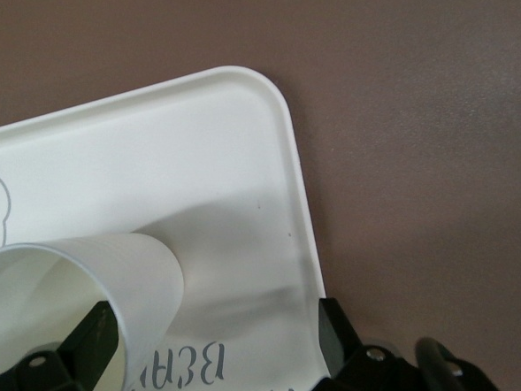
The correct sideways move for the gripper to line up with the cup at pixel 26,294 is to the left.
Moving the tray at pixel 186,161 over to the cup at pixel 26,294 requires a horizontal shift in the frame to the left.
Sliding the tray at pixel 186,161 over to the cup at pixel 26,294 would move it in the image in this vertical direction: down.
